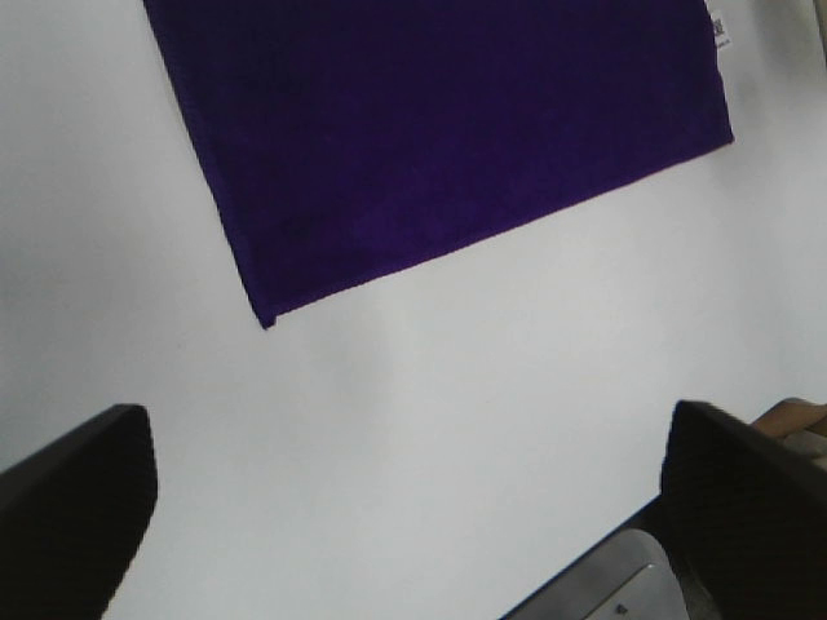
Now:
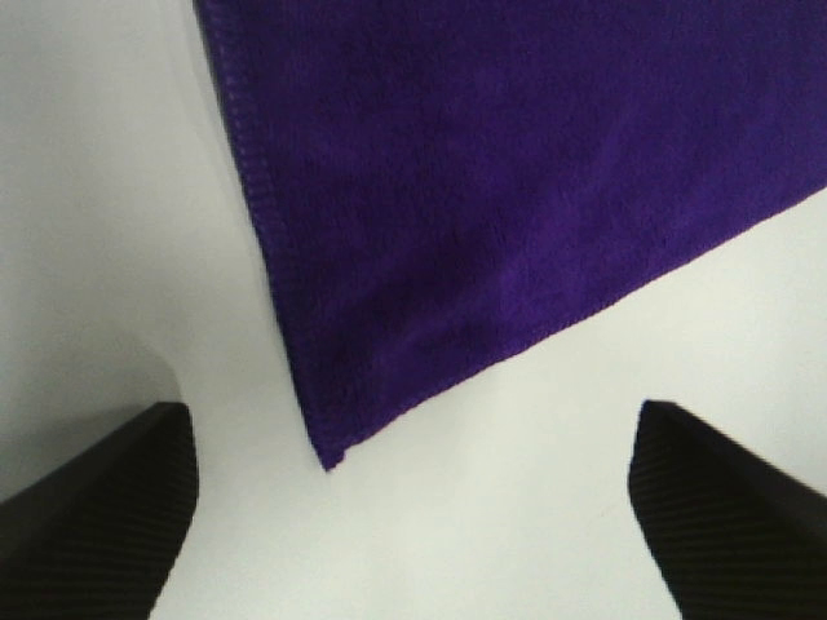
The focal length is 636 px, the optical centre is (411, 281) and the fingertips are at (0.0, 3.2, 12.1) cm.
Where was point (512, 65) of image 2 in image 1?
[375, 79]
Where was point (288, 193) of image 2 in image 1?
[226, 163]
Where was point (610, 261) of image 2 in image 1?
[462, 215]
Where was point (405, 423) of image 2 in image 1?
[318, 308]
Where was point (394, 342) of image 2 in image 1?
[304, 254]
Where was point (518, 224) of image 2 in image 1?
[384, 188]
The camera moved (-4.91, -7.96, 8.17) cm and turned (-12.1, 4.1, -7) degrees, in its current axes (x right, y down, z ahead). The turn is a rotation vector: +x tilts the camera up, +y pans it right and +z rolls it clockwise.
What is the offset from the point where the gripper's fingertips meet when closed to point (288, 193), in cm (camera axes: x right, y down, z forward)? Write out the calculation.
Same point in image 1: (226, 163)
Lens distortion: small
With the camera's turn undone = (226, 163) rotated by (12.1, -4.1, 7) degrees = (187, -16)
Parallax in y = -16 - 193 = -209 px
Pixels from centre = -16 - 281 = -297 px
Depth = (focal length · move down - pixels from centre · move ahead) / parallax = (636 · (-7.96) - (-297) · 8.17) / (-209) = (-5062.56 - (-2426.49)) / (-209) = -2636.07 / (-209) = 12.6 cm
Right of the camera = (x - centre x) · depth / focal length = (288 - 411) · 12.6 / 636 = -2.4 cm
Down from the camera = (y - centre y) · depth / focal length = (193 - 281) · 12.6 / 636 = -1.7 cm
From the fingertips = (right, down, depth) - fingertips = (-2.4, -1.7, 12.6) - (0.0, 3.2, 12.1) = (-2.4, -4.9, 0.5) cm
Is that point where the fingertips would close? no
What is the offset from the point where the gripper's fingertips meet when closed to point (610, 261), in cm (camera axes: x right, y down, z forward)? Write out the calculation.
Same point in image 1: (462, 215)
Lens distortion: small
With the camera's turn undone = (462, 215) rotated by (12.1, -4.1, 7) degrees = (434, 79)
Parallax in y = 79 - 261 = -182 px
Pixels from centre = 79 - 281 = -202 px
Depth = (focal length · move down - pixels from centre · move ahead) / parallax = (636 · (-7.96) - (-202) · 8.17) / (-182) = (-5062.56 - (-1650.34)) / (-182) = -3412.22 / (-182) = 18.7 cm
Right of the camera = (x - centre x) · depth / focal length = (610 - 411) · 18.7 / 636 = 5.9 cm
Down from the camera = (y - centre y) · depth / focal length = (261 - 281) · 18.7 / 636 = -0.6 cm
From the fingertips = (right, down, depth) - fingertips = (5.9, -0.6, 18.7) - (0.0, 3.2, 12.1) = (5.9, -3.8, 6.6) cm
Is that point where the fingertips would close? no
